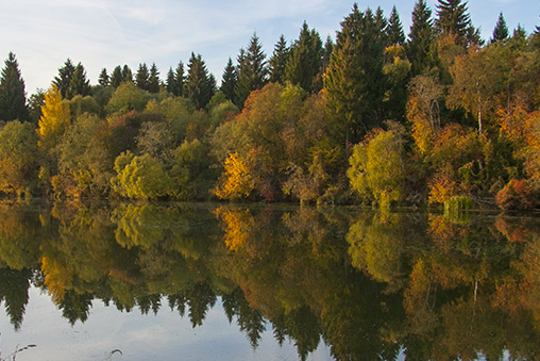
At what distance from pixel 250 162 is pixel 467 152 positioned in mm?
15651

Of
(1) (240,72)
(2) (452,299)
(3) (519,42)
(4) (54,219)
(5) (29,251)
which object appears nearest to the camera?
(2) (452,299)

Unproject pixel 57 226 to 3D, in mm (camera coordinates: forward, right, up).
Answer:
(32270, -11391, -2426)

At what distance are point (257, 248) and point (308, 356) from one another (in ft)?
43.3

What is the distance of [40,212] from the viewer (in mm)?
42451

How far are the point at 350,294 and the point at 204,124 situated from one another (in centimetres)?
4554

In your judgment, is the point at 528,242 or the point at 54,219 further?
the point at 54,219

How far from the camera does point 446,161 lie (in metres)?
43.4

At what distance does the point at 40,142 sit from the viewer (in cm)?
6404

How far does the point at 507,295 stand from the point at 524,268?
411 centimetres

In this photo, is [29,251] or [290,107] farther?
[290,107]

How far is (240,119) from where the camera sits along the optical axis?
5056cm

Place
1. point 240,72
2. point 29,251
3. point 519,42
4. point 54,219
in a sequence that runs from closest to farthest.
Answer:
point 29,251 < point 54,219 < point 519,42 < point 240,72

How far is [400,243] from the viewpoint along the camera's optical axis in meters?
25.3

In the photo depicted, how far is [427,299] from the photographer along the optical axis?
14.8 metres

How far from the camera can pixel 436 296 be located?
597 inches

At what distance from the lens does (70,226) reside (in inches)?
1271

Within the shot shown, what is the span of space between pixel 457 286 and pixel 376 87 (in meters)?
36.1

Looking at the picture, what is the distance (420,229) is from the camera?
30668mm

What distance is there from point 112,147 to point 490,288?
4677cm

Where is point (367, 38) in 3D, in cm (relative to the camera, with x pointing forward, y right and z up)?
(5246, 762, 1122)

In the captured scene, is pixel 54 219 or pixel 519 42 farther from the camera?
pixel 519 42

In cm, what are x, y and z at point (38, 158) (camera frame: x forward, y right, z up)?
(6452, -2468, 243)
